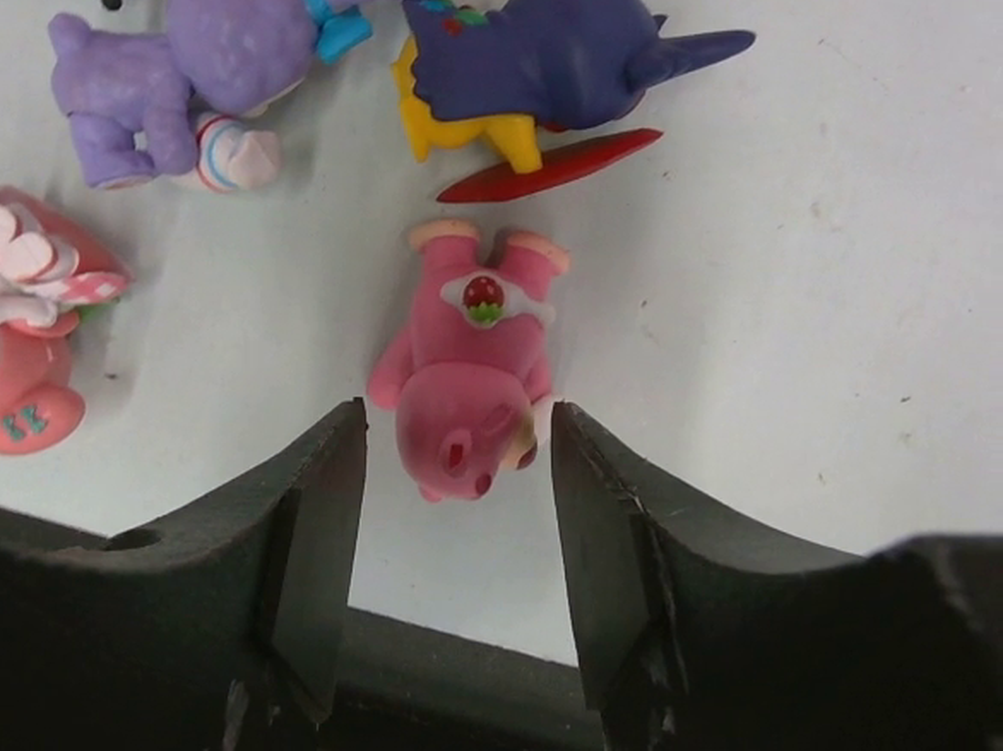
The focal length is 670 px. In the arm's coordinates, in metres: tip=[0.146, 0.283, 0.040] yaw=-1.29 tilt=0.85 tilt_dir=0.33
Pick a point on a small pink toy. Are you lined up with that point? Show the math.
Small pink toy: at (461, 378)
Spot straight below the gripper: (457, 420)
Error right in the picture ≈ 0.001 m
Error up in the picture ≈ 0.010 m
Picture right, in the arm's axes = (cos(yaw), sin(yaw)) = (cos(-1.29), sin(-1.29)) = (0.277, -0.961)
Picture up, in the arm's axes = (-sin(yaw), cos(yaw)) = (0.961, 0.277)
Move = error right · picture right + error up · picture up = 0.001 · (0.277, -0.961) + 0.010 · (0.961, 0.277) = (0.010, 0.002) m
Goal = tip + move = (0.146, 0.283) + (0.010, 0.002) = (0.156, 0.285) m
Distance to move = √(0.010² + 0.002²) = 0.010 m
Lined up (within 0.02 m)? 0.010 < 0.02, so yes
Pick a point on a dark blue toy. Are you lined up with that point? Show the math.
Dark blue toy: at (567, 59)
Spot straight below the gripper: (457, 420)
Error right in the picture ≈ 0.024 m
Error up in the picture ≈ 0.075 m
Picture right, in the arm's axes = (cos(yaw), sin(yaw)) = (cos(-1.29), sin(-1.29)) = (0.277, -0.961)
Picture up, in the arm's axes = (-sin(yaw), cos(yaw)) = (0.961, 0.277)
Move = error right · picture right + error up · picture up = 0.024 · (0.277, -0.961) + 0.075 · (0.961, 0.277) = (0.079, -0.002) m
Goal = tip + move = (0.146, 0.283) + (0.079, -0.002) = (0.225, 0.281) m
Distance to move = √(0.079² + (-0.002)²) = 0.079 m
Lined up (within 0.02 m)? 0.079 ≥ 0.02, so no
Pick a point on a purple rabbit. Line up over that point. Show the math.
Purple rabbit: at (247, 31)
Spot straight below the gripper: (457, 420)
Error right in the picture ≈ -0.040 m
Error up in the picture ≈ 0.080 m
Picture right, in the arm's axes = (cos(yaw), sin(yaw)) = (cos(-1.29), sin(-1.29)) = (0.277, -0.961)
Picture up, in the arm's axes = (-sin(yaw), cos(yaw)) = (0.961, 0.277)
Move = error right · picture right + error up · picture up = -0.040 · (0.277, -0.961) + 0.080 · (0.961, 0.277) = (0.066, 0.061) m
Goal = tip + move = (0.146, 0.283) + (0.066, 0.061) = (0.212, 0.344) m
Distance to move = √(0.066² + 0.061²) = 0.090 m
Lined up to begin with (within 0.02 m)? 0.090 ≥ 0.02, so no
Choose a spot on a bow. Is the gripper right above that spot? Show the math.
Bow: at (343, 31)
Spot straight below the gripper: (457, 420)
Error right in the picture ≈ -0.023 m
Error up in the picture ≈ 0.085 m
Picture right, in the arm's axes = (cos(yaw), sin(yaw)) = (cos(-1.29), sin(-1.29)) = (0.277, -0.961)
Picture up, in the arm's axes = (-sin(yaw), cos(yaw)) = (0.961, 0.277)
Move = error right · picture right + error up · picture up = -0.023 · (0.277, -0.961) + 0.085 · (0.961, 0.277) = (0.075, 0.046) m
Goal = tip + move = (0.146, 0.283) + (0.075, 0.046) = (0.221, 0.329) m
Distance to move = √(0.075² + 0.046²) = 0.088 m
Lined up (within 0.02 m)? 0.088 ≥ 0.02, so no
